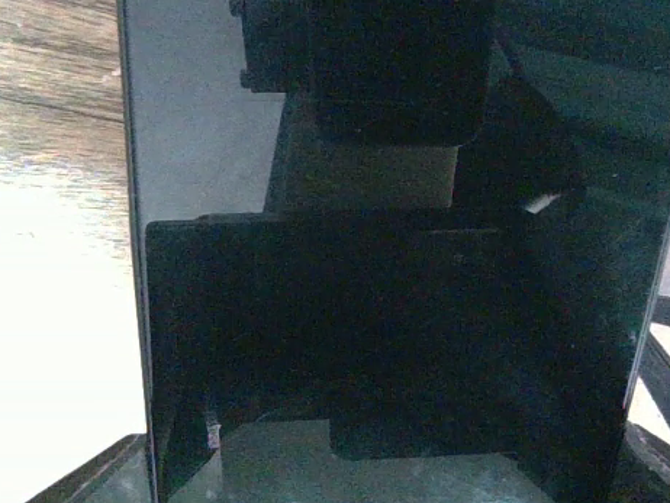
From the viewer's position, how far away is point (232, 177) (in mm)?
70

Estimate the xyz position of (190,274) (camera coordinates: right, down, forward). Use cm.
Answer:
(-1.8, 0.3, 7.4)

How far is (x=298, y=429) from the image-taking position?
8.1cm

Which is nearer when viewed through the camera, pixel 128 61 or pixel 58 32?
pixel 128 61

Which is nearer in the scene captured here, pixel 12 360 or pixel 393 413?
pixel 393 413

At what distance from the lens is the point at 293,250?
0.073m

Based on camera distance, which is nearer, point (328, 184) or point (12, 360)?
point (328, 184)

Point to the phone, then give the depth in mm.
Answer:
[418, 264], 73 mm

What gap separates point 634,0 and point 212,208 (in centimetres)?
5.5

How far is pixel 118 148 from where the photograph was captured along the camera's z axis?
152 mm

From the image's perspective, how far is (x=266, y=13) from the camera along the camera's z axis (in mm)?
63

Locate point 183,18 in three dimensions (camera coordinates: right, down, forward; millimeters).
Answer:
(-17, -26, 64)

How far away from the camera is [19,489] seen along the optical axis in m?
0.175

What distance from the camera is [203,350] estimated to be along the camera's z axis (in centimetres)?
7.8

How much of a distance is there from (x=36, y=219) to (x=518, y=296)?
0.127 meters

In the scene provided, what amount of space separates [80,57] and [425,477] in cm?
12.4

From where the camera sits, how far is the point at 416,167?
6.9 centimetres

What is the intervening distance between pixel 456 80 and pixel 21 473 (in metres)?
0.175
